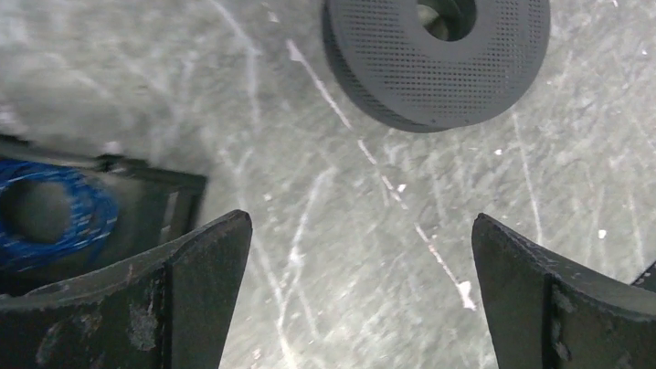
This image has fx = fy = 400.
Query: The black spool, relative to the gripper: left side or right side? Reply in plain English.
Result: Should be right.
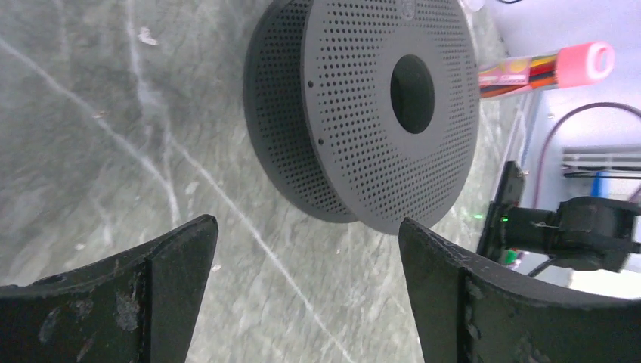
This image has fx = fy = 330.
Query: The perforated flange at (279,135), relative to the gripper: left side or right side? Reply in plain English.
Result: Should be left.
